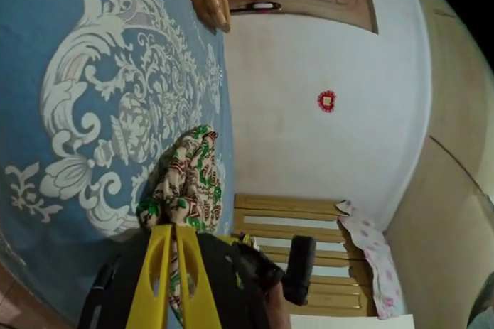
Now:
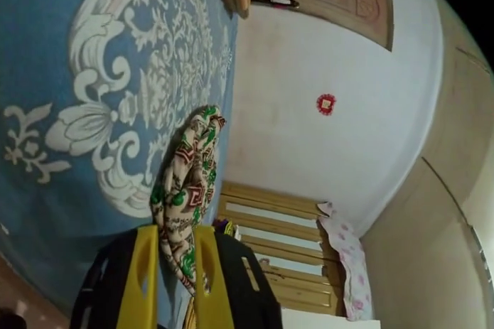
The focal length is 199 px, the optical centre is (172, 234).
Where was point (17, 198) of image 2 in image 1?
[28, 235]
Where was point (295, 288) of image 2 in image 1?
[322, 293]
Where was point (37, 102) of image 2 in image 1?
[27, 162]
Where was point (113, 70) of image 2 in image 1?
[83, 126]
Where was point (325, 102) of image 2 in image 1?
[325, 99]
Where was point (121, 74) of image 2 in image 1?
[91, 127]
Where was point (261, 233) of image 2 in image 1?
[282, 242]
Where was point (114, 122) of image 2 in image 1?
[92, 168]
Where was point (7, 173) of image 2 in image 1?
[16, 216]
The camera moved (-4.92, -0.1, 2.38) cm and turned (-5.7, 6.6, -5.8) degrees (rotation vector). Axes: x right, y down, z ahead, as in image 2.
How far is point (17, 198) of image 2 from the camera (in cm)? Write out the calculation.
Match in image 1: (28, 235)
Lens distortion: too large to triangulate
Depth: about 20.1 cm
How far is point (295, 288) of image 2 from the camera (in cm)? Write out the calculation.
Match in image 1: (322, 293)
Lens distortion: too large to triangulate
Depth: about 274.2 cm
